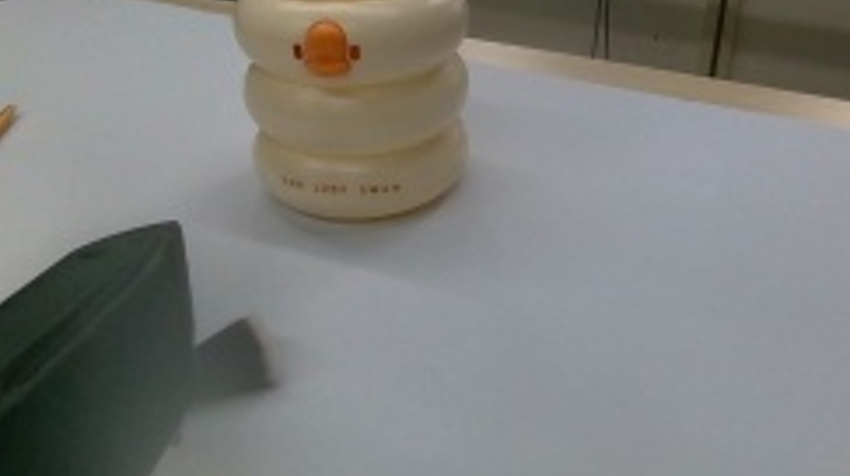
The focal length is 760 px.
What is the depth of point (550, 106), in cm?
46.5
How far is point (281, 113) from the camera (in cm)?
32.3
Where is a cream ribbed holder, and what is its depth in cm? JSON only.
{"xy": [348, 26], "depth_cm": 29.8}
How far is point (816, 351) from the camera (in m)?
0.274
